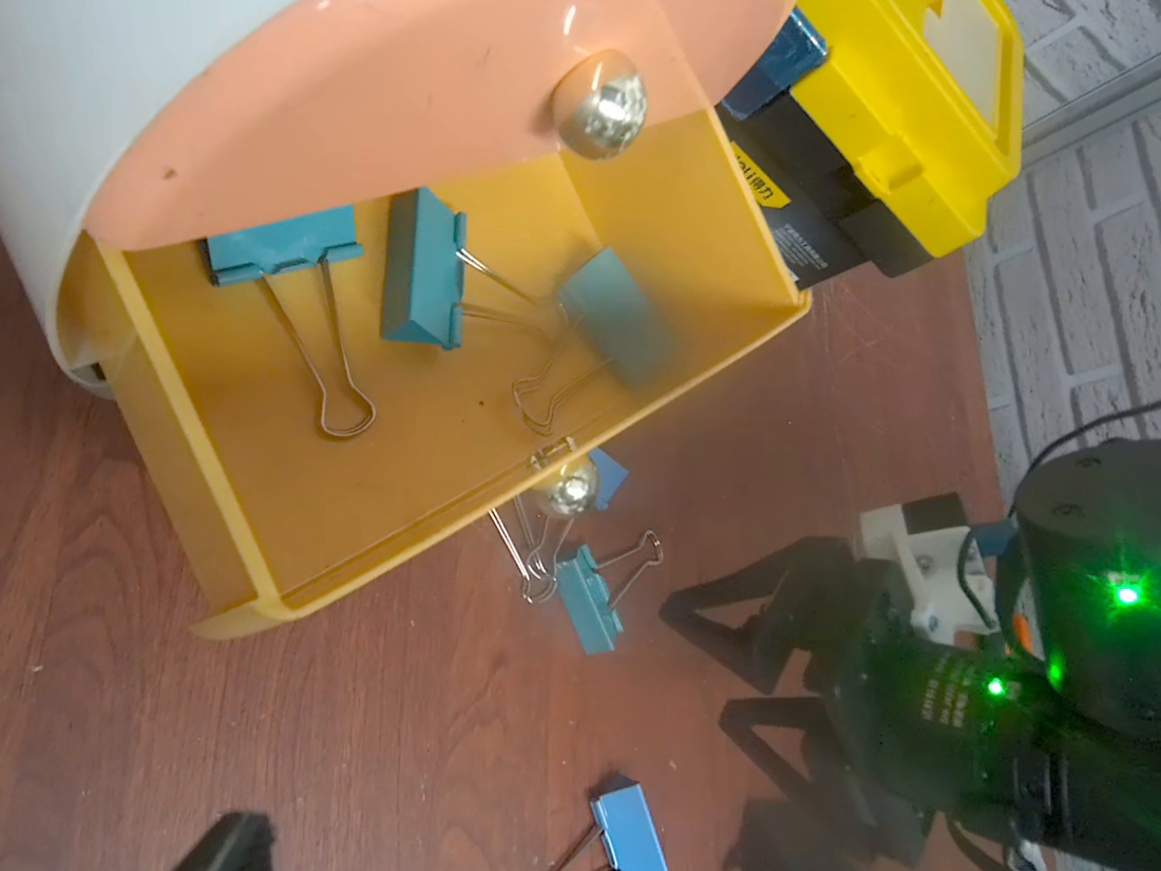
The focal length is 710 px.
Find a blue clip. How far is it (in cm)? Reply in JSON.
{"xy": [321, 238], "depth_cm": 23.4}
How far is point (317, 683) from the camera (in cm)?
31.1
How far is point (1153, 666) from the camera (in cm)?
21.4
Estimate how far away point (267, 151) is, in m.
0.13
